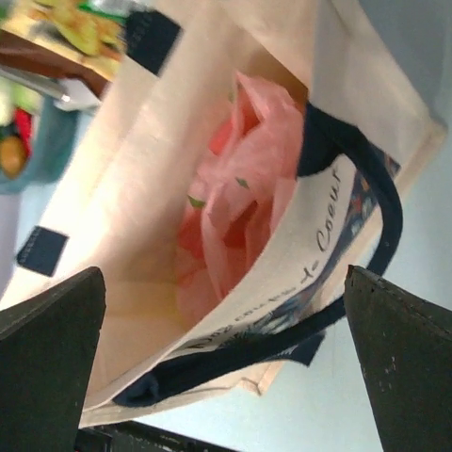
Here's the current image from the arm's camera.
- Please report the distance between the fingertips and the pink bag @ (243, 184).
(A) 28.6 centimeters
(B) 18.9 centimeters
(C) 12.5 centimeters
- B
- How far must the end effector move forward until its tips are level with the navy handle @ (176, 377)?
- 0.5 centimeters.
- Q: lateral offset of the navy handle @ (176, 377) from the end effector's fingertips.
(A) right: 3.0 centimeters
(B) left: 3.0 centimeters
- B
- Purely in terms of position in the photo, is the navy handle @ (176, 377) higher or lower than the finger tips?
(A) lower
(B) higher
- A
